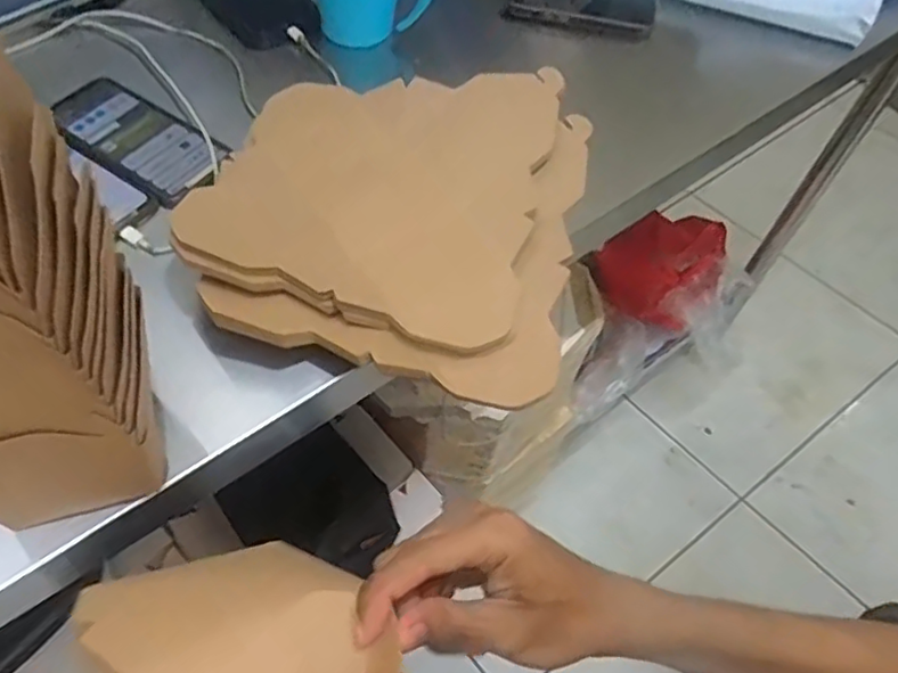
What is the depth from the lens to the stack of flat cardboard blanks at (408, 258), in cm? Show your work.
Edges: (171, 237), (570, 237)
True size across the view ≈ 29.3 cm
Size in the image = 570 - 171 = 399 px
Focal length ≈ 690 px
Distance from the camera = focal length × true size / size in the image = 690 × 29.3 / 399 = 50.7 cm
